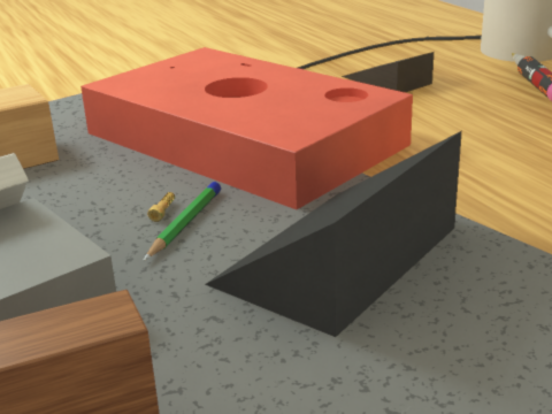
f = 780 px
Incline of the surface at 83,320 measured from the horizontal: 0°
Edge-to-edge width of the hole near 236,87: 45 millimetres
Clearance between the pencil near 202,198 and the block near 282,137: 11 millimetres
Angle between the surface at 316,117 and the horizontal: 0°
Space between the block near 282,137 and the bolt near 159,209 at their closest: 38 millimetres
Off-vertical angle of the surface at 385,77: 0°
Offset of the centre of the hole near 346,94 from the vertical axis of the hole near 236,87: 81 millimetres
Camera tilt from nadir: 63°
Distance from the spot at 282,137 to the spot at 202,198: 60 millimetres
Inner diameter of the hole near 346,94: 30 millimetres
